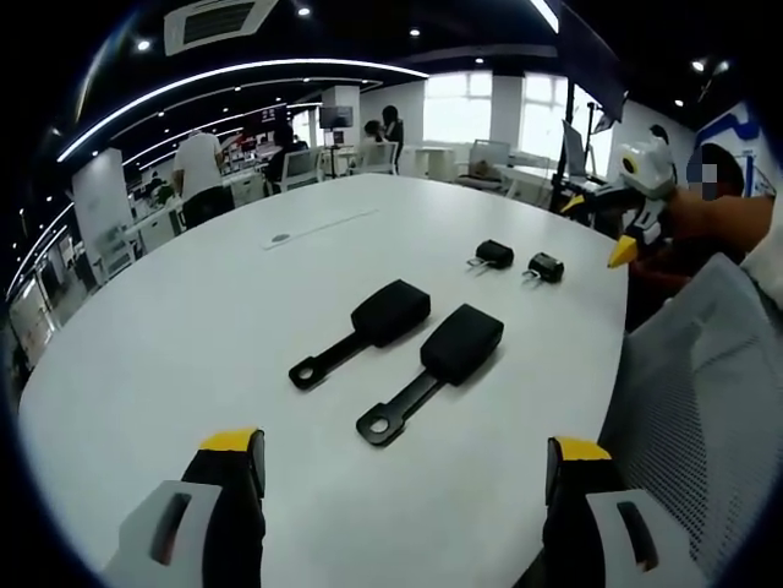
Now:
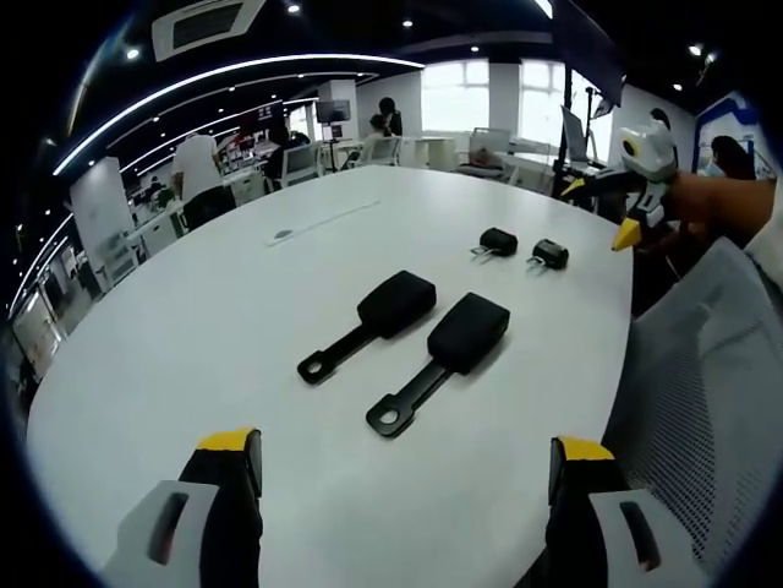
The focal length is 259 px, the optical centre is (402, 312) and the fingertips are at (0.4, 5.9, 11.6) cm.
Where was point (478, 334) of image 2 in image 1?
[471, 345]
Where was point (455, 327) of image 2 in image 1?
[449, 338]
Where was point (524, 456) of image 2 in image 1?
[515, 465]
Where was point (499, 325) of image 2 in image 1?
[493, 337]
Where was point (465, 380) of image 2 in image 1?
[457, 391]
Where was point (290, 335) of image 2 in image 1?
[283, 339]
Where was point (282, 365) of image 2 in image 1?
[274, 370]
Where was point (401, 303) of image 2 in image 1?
[396, 312]
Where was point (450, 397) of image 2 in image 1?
[442, 407]
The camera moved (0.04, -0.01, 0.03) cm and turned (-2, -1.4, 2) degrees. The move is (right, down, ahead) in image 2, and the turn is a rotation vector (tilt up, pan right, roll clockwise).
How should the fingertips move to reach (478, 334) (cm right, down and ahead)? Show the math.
Match in image 1: (471, 345)
Lens distortion: small
With the camera's turn undone = (471, 345) rotated by (2, 1.4, -2) degrees = (479, 334)
Parallax in x = 479 − 478 = 1 px, too small to triangulate
Depth ≈ 20.8 cm
Right of the camera ≈ 6.3 cm
Down from the camera ≈ 1.8 cm
From the fingertips = (right, down, depth) − fingertips = (6.3, 1.8, 20.8) − (0.4, 5.9, 11.6) = (5.9, -4.1, 9.2) cm
Would the fingertips close on that exact spot? no
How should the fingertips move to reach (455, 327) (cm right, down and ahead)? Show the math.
Match in image 1: (449, 338)
Lens distortion: small
With the camera's turn undone = (449, 338) rotated by (2, 1.4, -2) degrees = (456, 327)
Parallax in x = 456 − 455 = 1 px, too small to triangulate
Depth ≈ 21.5 cm
Right of the camera = (x − centre x) × depth / focal length = (455 − 402) × 21.5 / 259 = 4.4 cm
Down from the camera = (y − centre y) × depth / focal length = (327 − 312) × 21.5 / 259 = 1.2 cm
From the fingertips = (right, down, depth) − fingertips = (4.4, 1.2, 21.5) − (0.4, 5.9, 11.6) = (4.0, -4.7, 9.9) cm
Would the fingertips close on that exact spot? no
